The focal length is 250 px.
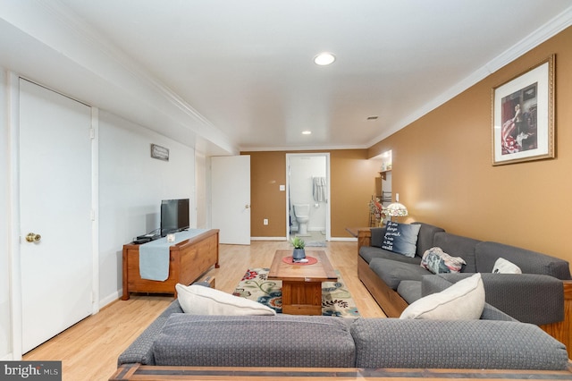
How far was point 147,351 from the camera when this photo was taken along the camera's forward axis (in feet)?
2.71

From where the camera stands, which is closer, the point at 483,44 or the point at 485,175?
the point at 483,44

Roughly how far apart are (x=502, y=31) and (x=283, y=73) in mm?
1633

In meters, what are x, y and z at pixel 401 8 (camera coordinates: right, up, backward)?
(0.69, 1.09, -1.50)

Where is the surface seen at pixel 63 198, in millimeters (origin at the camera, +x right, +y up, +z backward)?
(-1922, -66, -2168)

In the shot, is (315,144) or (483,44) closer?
(483,44)

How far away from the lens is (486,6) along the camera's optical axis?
4.89 feet

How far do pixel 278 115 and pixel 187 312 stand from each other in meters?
3.00

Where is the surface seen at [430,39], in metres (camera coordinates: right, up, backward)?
(1.05, 1.09, -1.82)

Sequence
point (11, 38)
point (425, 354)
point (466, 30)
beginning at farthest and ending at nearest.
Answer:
1. point (466, 30)
2. point (11, 38)
3. point (425, 354)

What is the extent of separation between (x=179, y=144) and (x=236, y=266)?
224cm

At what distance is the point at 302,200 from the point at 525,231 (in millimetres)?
5942

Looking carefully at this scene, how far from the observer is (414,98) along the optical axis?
9.93ft

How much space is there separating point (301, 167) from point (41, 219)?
6275mm

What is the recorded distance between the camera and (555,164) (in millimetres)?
1693

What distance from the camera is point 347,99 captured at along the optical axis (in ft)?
9.82

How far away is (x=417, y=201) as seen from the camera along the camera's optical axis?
3.58 meters

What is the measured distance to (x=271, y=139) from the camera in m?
5.29

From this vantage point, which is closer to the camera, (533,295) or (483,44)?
(533,295)

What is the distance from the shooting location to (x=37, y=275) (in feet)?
6.33

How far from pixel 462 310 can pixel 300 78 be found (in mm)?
2178

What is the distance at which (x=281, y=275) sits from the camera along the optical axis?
235 centimetres

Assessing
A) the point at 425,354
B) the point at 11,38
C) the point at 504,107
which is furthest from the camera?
the point at 504,107
